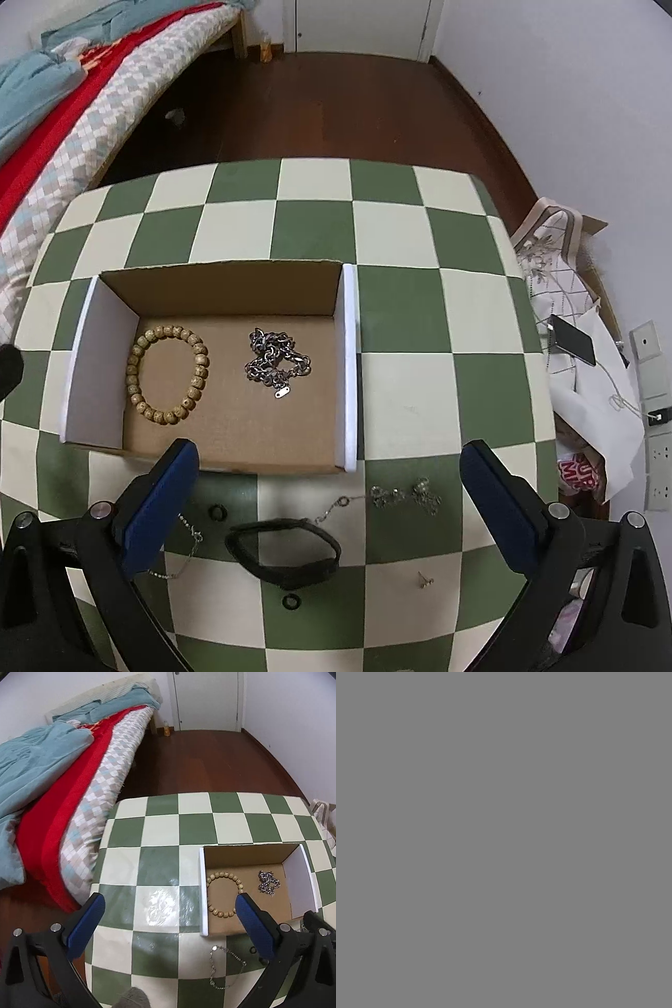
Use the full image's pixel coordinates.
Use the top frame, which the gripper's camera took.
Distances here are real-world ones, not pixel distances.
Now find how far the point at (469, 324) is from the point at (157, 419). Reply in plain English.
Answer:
Straight-line distance, the point at (157, 419) to the point at (469, 324): 266 mm.
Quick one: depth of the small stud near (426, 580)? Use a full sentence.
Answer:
The camera is separated from the small stud near (426, 580) by 180 mm.
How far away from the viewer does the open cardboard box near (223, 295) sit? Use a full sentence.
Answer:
The open cardboard box near (223, 295) appears at a camera distance of 218 mm.
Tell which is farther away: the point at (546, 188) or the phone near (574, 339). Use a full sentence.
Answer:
Between the point at (546, 188) and the phone near (574, 339), the greater distance from the camera belongs to the point at (546, 188).
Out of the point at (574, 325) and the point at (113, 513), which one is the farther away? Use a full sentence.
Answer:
For the point at (574, 325) versus the point at (113, 513), the deeper object is the point at (574, 325).
